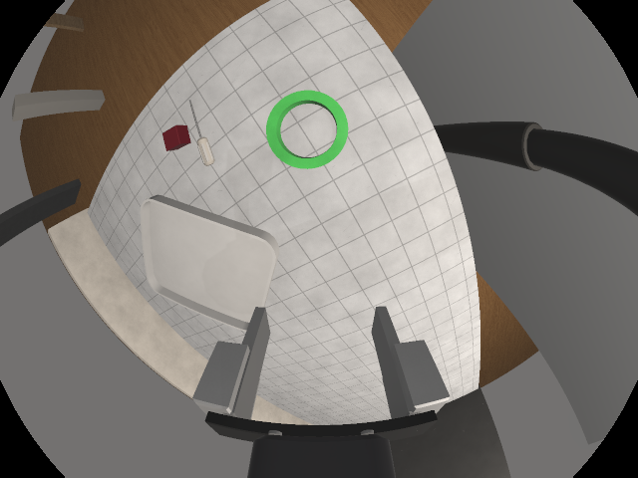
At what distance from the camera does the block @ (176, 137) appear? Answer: Roughly 24.2cm.
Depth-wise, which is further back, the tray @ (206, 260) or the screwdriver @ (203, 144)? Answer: The tray.
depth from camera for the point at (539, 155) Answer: Roughly 19.6cm.
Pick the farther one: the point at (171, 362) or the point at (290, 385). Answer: The point at (290, 385).
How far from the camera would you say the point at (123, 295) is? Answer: Roughly 37.4cm.
